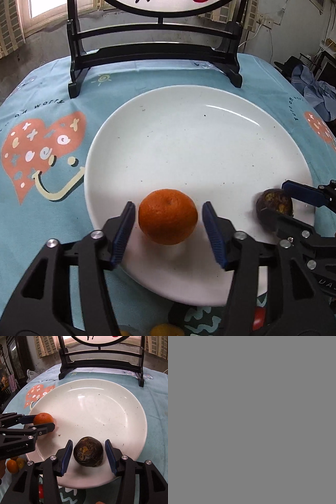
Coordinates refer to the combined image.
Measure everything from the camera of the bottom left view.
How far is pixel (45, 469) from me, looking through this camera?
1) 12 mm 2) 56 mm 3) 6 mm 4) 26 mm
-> 2
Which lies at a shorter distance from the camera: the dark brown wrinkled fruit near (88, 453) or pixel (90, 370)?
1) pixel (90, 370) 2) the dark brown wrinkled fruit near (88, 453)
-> 2
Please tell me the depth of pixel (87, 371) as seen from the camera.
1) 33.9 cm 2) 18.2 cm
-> 1
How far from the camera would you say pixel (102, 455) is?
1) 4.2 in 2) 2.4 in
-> 1
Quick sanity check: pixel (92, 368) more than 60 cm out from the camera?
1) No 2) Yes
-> 1
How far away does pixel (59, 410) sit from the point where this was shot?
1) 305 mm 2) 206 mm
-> 2
